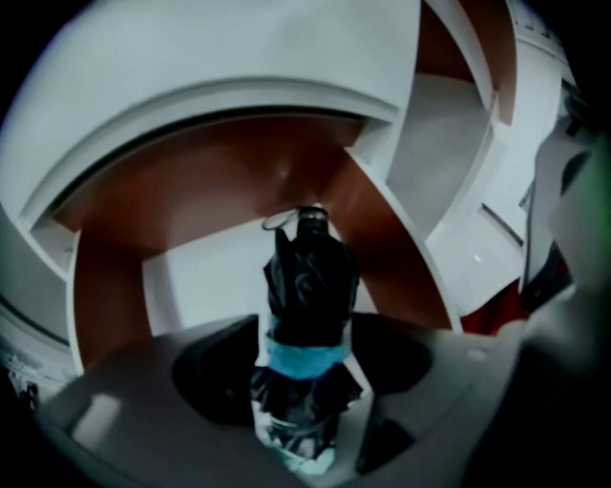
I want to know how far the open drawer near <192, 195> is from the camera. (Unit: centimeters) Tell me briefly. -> Seen from the camera, the open drawer near <192, 195> lies at a depth of 10.4 centimeters.
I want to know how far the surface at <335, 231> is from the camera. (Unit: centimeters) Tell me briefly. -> Seen from the camera, the surface at <335, 231> lies at a depth of 19.9 centimeters.
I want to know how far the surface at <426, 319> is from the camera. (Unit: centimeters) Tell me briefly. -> Seen from the camera, the surface at <426, 319> lies at a depth of 10.2 centimeters.
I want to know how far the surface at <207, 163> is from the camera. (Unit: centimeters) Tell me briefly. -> Seen from the camera, the surface at <207, 163> lies at a depth of 8.7 centimeters.
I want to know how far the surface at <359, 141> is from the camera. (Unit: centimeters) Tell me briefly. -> Seen from the camera, the surface at <359, 141> lies at a depth of 12.5 centimeters.
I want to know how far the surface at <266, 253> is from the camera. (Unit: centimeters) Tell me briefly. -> Seen from the camera, the surface at <266, 253> lies at a depth of 16.6 centimeters.
